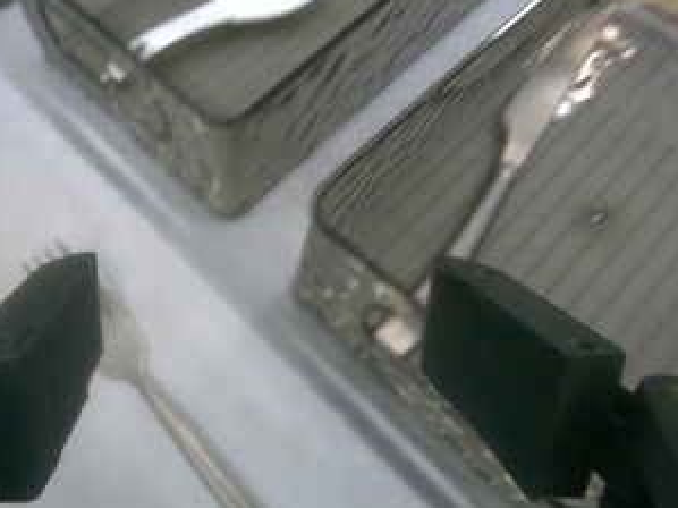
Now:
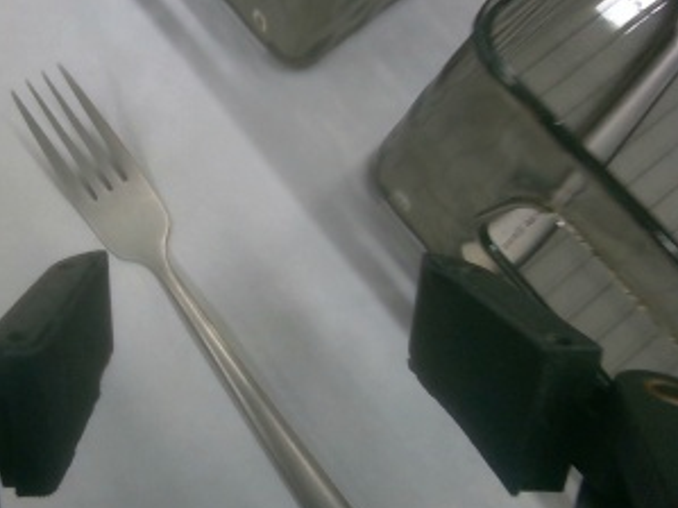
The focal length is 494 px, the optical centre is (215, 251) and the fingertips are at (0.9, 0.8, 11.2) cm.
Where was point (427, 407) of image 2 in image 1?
[365, 473]
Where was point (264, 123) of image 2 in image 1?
[211, 262]
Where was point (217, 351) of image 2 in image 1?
[188, 444]
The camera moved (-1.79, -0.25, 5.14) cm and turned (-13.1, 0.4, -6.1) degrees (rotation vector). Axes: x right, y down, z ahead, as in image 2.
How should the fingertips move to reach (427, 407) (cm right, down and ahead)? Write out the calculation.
In image 1: (365, 473)
Lens distortion: small
Without the rotation = (365, 473) rotated by (13.1, -0.4, 6.1) degrees = (334, 361)
Disparity in x = 334 − 427 = -93 px
Pixels from centre = 334 − 215 = 119 px
Depth = (focal length × move right − pixels from centre × move ahead) ÷ disparity = (494 × (-1.79) − 119 × 5.14) ÷ (-93) = (-884.26 − 611.66) ÷ (-93) = -1495.92 ÷ (-93) = 16.1 cm
Right of the camera = (x − centre x) × depth ÷ focal length = (427 − 215) × 16.1 ÷ 494 = 6.9 cm
Down from the camera = (y − centre y) × depth ÷ focal length = (407 − 251) × 16.1 ÷ 494 = 5.1 cm
Offset = (right, down, depth) − fingertips = (6.9, 5.1, 16.1) − (0.9, 0.8, 11.2) = (6.0, 4.3, 4.9) cm
Would the fingertips close on that exact spot? no
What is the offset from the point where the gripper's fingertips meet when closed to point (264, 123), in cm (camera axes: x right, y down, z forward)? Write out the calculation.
In image 1: (211, 262)
Lens distortion: small
Without the rotation = (211, 262) rotated by (13.1, -0.4, 6.1) degrees = (212, 147)
Disparity in x = 212 − 264 = -52 px
Pixels from centre = 212 − 215 = -3 px
Depth = (focal length × move right − pixels from centre × move ahead) ÷ disparity = (494 × (-1.79) − (-3) × 5.14) ÷ (-52) = (-884.26 − (-15.42)) ÷ (-52) = -868.84 ÷ (-52) = 16.7 cm
Right of the camera = (x − centre x) × depth ÷ focal length = (264 − 215) × 16.7 ÷ 494 = 1.7 cm
Down from the camera = (y − centre y) × depth ÷ focal length = (123 − 251) × 16.7 ÷ 494 = -4.3 cm
Offset = (right, down, depth) − fingertips = (1.7, -4.3, 16.7) − (0.9, 0.8, 11.2) = (0.8, -5.1, 5.5) cm
Would the fingertips close on that exact spot? no
